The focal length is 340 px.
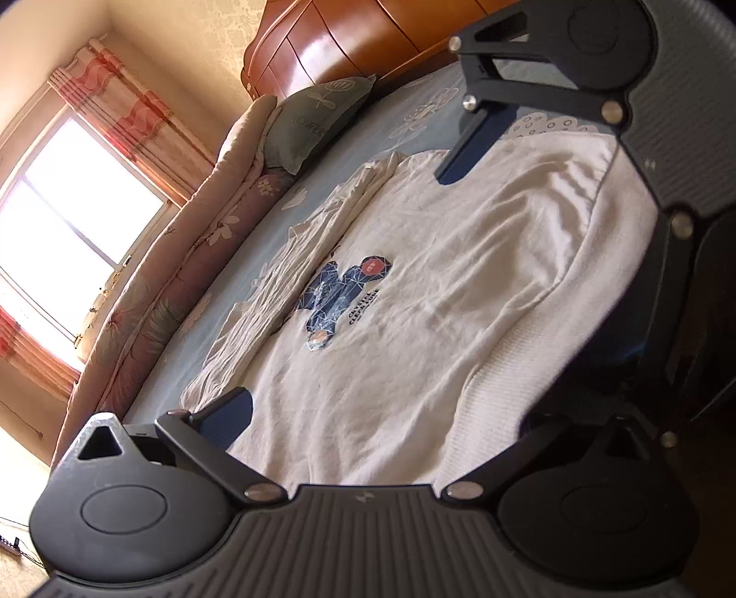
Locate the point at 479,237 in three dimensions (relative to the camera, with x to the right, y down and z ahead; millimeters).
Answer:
(83, -53, 236)

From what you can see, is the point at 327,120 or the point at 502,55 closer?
the point at 502,55

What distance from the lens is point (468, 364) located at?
151mm

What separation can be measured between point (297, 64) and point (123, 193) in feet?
6.09

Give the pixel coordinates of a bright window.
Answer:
(69,207)

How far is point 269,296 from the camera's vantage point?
1.510 feet

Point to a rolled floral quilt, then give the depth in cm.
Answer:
(183, 285), 92.6 cm

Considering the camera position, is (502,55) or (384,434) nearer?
(502,55)

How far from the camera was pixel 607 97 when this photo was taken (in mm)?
72

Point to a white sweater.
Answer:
(437, 275)

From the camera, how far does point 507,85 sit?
100 millimetres

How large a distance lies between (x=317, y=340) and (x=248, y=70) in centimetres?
177.5

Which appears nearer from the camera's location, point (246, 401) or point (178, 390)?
point (246, 401)

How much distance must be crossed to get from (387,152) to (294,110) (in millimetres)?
591

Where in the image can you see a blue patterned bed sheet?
[414, 106]

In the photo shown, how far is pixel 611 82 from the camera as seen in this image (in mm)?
67

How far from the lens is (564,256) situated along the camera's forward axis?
0.17 meters

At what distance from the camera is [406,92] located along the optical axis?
2.626ft

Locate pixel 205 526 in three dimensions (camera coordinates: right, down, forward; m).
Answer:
(-0.028, 0.038, 0.048)

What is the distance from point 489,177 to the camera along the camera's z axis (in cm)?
27.8

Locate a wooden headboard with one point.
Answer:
(345, 41)

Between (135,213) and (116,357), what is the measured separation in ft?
6.11

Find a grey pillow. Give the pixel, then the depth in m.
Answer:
(318,120), 0.909 m
